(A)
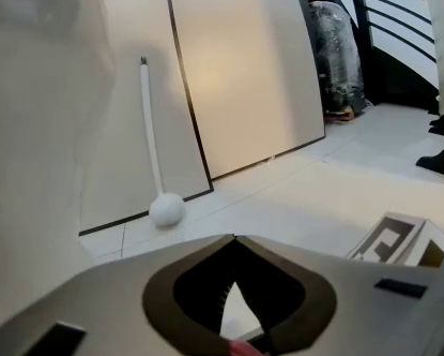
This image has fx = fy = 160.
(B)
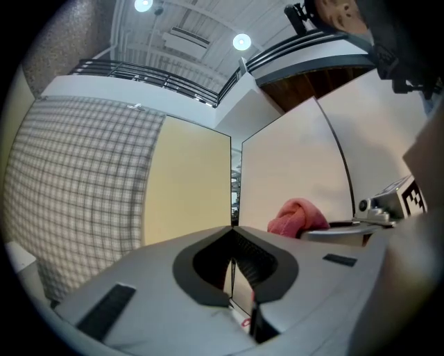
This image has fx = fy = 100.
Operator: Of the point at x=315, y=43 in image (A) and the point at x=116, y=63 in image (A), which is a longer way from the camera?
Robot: point at x=315, y=43 in image (A)
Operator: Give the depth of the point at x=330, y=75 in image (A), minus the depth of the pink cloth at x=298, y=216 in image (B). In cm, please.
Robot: 88.0
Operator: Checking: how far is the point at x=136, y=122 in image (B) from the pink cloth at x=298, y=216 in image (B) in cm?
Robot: 105.3
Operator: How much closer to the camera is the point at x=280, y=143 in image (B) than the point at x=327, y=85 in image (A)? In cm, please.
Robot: 28.8
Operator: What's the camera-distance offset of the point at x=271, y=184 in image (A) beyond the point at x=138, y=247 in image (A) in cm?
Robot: 16.1
